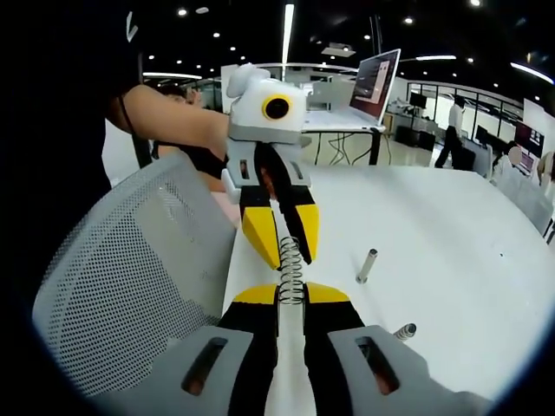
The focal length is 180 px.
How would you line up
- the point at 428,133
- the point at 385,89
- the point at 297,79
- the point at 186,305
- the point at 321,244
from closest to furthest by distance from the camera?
the point at 186,305
the point at 321,244
the point at 385,89
the point at 428,133
the point at 297,79

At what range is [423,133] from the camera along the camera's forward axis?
136.73 inches

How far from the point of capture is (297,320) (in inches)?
7.34

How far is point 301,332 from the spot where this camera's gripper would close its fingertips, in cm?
9.8

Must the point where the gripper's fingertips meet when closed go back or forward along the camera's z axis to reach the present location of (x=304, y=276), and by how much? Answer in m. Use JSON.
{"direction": "forward", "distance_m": 0.117}

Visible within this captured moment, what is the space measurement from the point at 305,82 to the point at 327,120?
5119 millimetres

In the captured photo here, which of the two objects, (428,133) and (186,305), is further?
(428,133)

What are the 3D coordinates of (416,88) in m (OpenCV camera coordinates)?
(3.969, -3.480, 3.629)

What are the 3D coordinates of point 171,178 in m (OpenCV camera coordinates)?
(-0.158, -0.036, 0.219)

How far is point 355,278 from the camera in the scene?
0.760ft

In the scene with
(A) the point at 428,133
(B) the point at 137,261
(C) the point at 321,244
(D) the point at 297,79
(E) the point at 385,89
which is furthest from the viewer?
(D) the point at 297,79

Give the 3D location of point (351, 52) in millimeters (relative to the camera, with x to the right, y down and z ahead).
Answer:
(1790, -4081, 3430)

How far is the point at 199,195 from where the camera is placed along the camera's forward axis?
0.877ft

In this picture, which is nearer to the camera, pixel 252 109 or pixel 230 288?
pixel 252 109

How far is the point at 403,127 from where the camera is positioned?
11.958 feet

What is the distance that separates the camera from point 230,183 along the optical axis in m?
0.16

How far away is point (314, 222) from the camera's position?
0.487ft

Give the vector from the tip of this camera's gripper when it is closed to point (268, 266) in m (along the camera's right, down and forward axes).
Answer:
(-0.028, 0.030, 0.134)

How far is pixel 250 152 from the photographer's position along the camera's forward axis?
172mm

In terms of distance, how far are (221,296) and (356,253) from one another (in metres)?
0.22

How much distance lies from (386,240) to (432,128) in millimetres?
5438

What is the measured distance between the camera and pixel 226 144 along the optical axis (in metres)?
0.17

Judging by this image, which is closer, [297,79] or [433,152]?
[433,152]

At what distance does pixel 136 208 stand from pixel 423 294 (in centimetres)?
39.5

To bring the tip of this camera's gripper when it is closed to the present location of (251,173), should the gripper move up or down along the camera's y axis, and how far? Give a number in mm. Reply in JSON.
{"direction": "up", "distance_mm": 89}

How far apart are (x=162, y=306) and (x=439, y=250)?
0.44 meters
